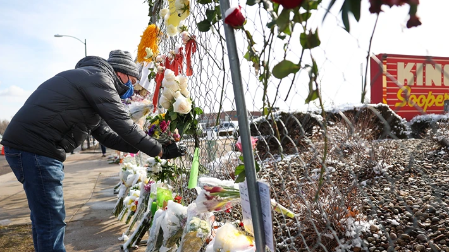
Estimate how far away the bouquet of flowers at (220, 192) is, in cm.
158.9
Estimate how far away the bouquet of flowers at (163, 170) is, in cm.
310.9
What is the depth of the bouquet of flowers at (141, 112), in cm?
334.2
